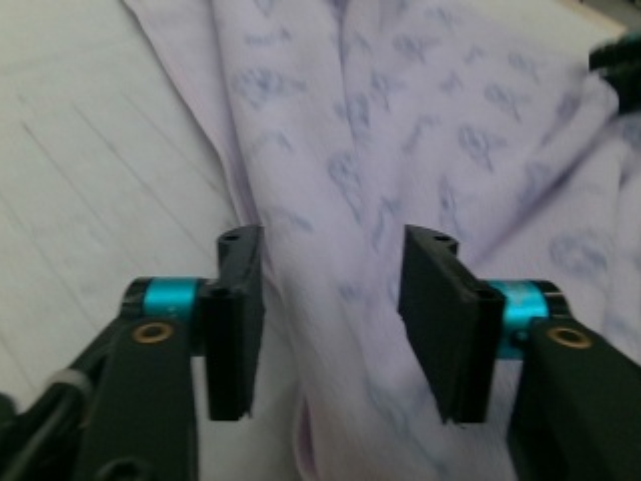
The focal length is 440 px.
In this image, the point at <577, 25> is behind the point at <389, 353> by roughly 0.251 meters.
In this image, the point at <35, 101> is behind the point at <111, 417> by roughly 0.105 meters.
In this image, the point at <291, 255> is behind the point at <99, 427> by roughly 0.066 meters.
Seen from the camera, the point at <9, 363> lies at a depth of 0.104 meters.
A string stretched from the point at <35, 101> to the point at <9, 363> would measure 0.103 meters.
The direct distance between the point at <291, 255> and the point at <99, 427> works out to 0.071 meters.
